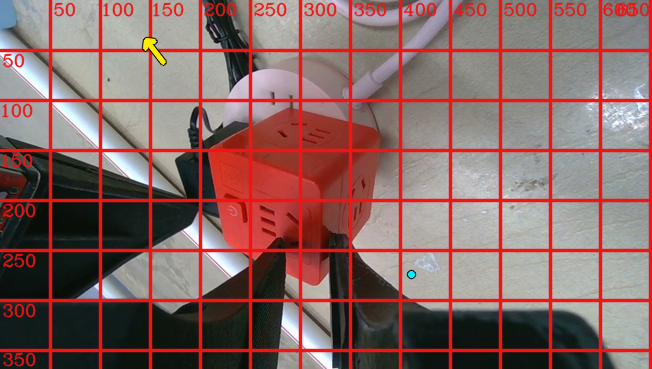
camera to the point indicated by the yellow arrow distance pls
25.8cm.

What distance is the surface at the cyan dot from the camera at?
24.1cm.

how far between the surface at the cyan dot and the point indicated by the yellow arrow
27.3cm.

